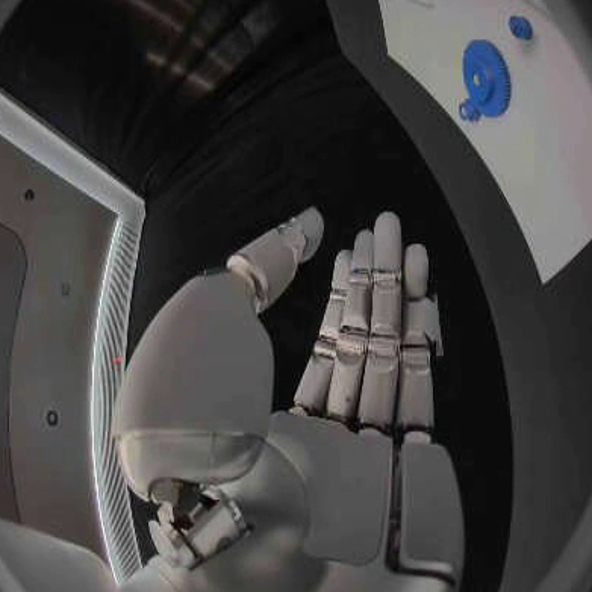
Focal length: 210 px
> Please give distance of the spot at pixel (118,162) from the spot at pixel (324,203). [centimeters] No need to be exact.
161
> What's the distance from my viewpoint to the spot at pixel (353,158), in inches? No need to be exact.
26
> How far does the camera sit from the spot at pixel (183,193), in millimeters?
1109
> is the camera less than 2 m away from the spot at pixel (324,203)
Yes.
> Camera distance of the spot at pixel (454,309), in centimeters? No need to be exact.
46
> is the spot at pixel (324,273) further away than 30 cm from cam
Yes.
